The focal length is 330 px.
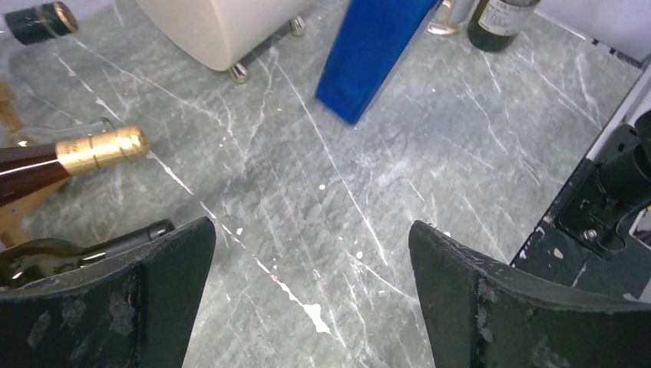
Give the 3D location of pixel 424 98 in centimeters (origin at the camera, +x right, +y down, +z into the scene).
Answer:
(14.3, -12.5, 47.2)

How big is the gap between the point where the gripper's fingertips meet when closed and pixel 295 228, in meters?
0.24

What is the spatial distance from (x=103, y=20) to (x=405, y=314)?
62.2 centimetres

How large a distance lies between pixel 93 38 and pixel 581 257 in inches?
29.06

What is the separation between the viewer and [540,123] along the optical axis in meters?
0.46

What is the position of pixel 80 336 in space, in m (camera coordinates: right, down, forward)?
(-0.049, 0.030, 0.065)

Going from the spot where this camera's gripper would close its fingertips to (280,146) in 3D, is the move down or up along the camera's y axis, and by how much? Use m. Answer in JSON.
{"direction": "up", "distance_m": 0.070}

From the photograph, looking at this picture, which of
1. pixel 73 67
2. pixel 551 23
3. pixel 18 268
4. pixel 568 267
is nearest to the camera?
pixel 18 268

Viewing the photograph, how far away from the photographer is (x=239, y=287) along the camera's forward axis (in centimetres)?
36.3

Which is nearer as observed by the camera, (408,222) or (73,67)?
(408,222)

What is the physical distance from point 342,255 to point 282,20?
0.31 meters

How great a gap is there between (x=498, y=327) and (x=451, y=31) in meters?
0.55

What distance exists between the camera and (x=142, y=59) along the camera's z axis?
1.616 ft

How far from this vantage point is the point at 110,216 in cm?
39.3

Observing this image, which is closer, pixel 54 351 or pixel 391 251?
pixel 54 351

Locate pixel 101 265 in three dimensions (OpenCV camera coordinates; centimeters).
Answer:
(-6.1, 2.2, 9.0)

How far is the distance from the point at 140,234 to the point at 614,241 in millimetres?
505

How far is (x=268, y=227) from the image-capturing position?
391 mm

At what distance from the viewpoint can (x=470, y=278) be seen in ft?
0.29

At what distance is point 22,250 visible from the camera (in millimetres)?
275

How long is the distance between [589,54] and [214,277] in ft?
2.10

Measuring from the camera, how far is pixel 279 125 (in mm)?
449

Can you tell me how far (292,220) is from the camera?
1.296ft

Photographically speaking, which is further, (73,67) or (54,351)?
(73,67)

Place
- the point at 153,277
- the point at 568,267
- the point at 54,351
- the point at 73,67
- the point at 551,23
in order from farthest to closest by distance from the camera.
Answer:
1. the point at 551,23
2. the point at 73,67
3. the point at 568,267
4. the point at 153,277
5. the point at 54,351

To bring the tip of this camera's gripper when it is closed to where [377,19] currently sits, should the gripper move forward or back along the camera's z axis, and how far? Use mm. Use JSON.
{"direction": "forward", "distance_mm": 124}

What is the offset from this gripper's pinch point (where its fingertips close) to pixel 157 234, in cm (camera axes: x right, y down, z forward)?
(-14.2, 2.6, 14.2)
